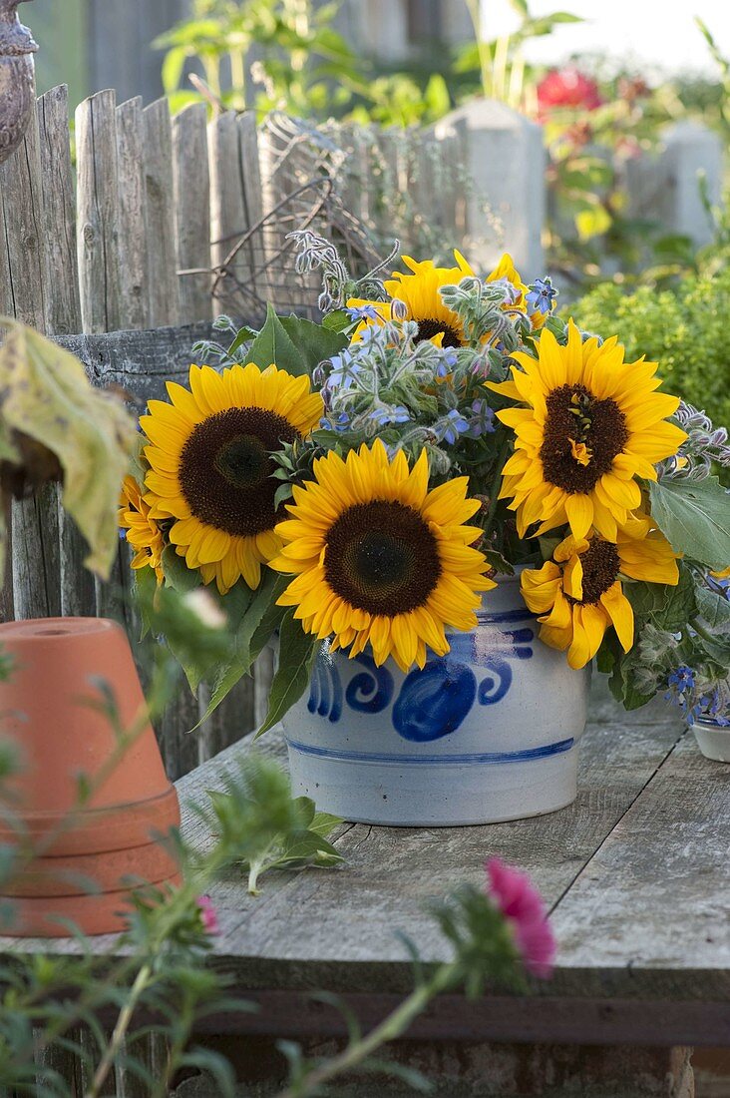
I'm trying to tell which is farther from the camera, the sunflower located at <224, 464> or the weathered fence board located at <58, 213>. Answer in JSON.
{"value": "weathered fence board"}

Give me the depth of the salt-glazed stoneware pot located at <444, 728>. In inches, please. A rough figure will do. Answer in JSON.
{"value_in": 62}

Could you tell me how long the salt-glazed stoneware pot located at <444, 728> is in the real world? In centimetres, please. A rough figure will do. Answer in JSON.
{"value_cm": 23}

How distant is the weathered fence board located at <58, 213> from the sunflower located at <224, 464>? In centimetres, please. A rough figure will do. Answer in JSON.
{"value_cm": 57}

